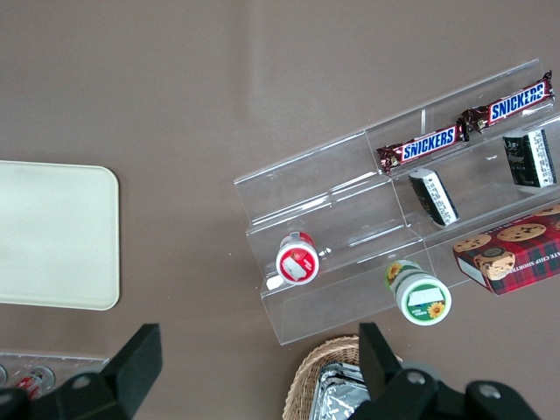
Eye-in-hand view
Query: camera to the spot at pixel (226, 285) distance pls
[cm] Return JSON.
Result: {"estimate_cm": 60.8}
Query: What depth does the camera see the spot at pixel (305, 187) at (cm)? Return JSON.
Result: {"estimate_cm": 57.5}
Query: Depth of the spot at pixel (62, 237) from the viewer (cm)? Return JSON.
Result: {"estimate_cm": 61.4}
